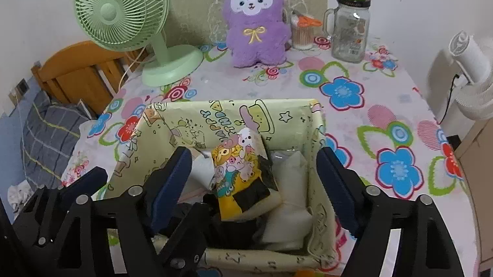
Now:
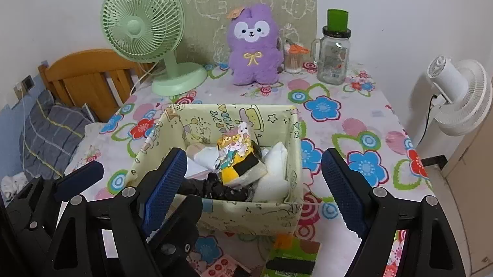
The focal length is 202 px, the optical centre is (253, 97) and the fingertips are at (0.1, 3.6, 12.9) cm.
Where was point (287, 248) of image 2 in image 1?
out of view
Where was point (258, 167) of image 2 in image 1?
[268, 198]
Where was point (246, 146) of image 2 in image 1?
[250, 166]
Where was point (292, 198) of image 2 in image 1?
[318, 244]
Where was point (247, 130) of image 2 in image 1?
[250, 139]
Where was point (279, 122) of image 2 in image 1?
[294, 121]
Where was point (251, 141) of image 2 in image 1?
[257, 159]
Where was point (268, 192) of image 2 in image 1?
[284, 230]
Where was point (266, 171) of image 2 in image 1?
[280, 200]
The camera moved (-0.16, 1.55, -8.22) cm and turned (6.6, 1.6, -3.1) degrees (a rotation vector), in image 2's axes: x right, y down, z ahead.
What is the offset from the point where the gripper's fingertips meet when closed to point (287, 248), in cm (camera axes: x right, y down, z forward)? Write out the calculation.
Same point in image 1: out of view, so can't triangulate
Estimated depth ≈ 17.9 cm
Right of the camera ≈ 3.9 cm
Down from the camera ≈ 17.2 cm
Offset = (right, down, depth) - fingertips = (3.9, 17.2, 17.9) - (0.1, 3.6, 12.9) = (3.8, 13.6, 5.0) cm
If I closed now, would that point be between the fingertips? no
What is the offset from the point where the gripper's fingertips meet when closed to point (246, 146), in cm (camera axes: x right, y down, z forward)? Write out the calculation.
Same point in image 1: (250, 166)
Lens distortion: small
Without the rotation = (250, 166) rotated by (-6.6, -1.6, 3.1) degrees = (240, 193)
Shift in y = 193 - 146 = 47 px
Pixels from centre = 193 - 97 = 96 px
Depth = (focal length · move down - pixels from centre · move ahead) / shift = (202 · 1.55 - 96 · (-8.22)) / 47 = (313.1 - (-789.12)) / 47 = 1102.22 / 47 = 23.5 cm
Right of the camera ≈ -0.9 cm
Down from the camera ≈ 5.8 cm
Offset = (right, down, depth) - fingertips = (-0.9, 5.8, 23.5) - (0.1, 3.6, 12.9) = (-1.0, 2.2, 10.6) cm
If I closed now, would that point be between the fingertips? no
